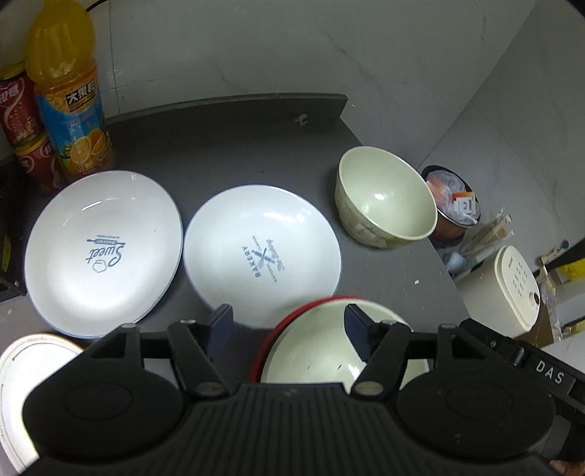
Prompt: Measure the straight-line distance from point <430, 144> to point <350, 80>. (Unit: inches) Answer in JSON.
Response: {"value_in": 21.3}

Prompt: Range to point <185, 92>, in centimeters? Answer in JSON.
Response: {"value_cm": 34.1}

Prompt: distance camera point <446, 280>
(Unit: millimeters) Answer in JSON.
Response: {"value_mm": 382}

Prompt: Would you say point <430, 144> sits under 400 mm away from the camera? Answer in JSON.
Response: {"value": false}

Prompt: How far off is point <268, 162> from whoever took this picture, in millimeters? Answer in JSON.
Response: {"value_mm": 399}

